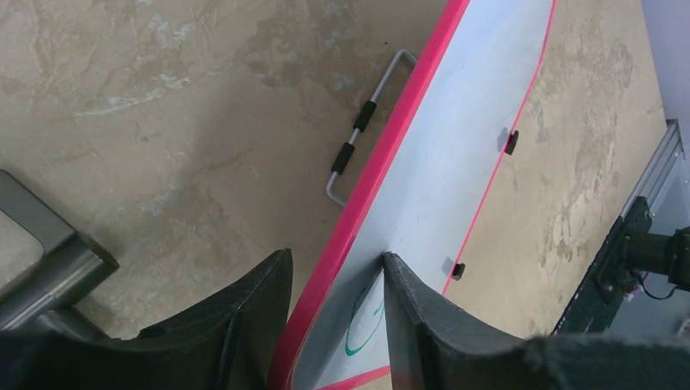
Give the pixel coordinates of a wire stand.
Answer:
(356, 131)

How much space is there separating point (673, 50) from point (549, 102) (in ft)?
1.172

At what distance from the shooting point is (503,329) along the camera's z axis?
0.454 m

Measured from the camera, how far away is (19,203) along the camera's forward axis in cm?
20.0

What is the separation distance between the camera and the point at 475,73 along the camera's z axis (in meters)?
0.170

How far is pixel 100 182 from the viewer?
0.227 meters

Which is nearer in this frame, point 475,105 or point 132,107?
point 475,105

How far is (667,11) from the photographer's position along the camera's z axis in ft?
1.938

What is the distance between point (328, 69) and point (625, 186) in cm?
58.6

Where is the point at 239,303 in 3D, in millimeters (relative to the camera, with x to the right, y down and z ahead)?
(-25, 26, 90)

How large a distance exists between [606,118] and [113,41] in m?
0.637

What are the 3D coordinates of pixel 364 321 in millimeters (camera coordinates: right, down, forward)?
(8, 51, 149)

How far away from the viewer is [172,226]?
249 mm

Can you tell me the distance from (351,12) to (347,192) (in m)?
0.150

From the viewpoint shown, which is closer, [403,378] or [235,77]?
[403,378]

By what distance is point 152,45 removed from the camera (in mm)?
236

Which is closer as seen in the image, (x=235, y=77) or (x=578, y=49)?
(x=235, y=77)

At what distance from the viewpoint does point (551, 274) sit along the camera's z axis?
50.7 cm
